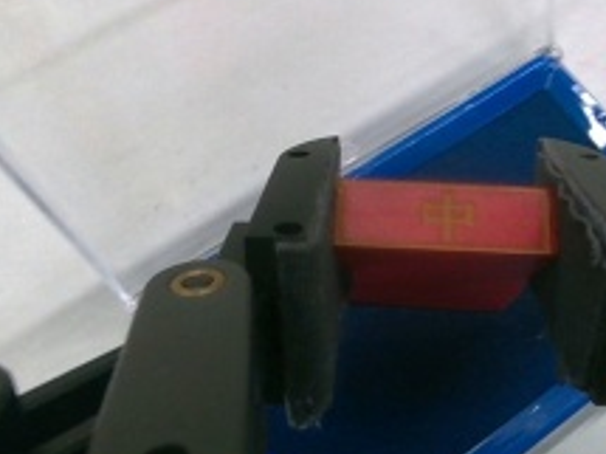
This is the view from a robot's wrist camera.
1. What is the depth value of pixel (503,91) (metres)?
The camera is 0.166 m from pixel (503,91).
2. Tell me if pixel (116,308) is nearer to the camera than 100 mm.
no
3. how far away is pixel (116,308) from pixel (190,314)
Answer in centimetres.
About 10.8 cm.
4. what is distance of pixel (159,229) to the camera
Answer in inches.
Approximately 7.1 in.
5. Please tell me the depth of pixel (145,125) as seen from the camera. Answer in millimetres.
Looks like 195 mm.
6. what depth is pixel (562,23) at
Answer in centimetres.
19.5 cm from the camera.
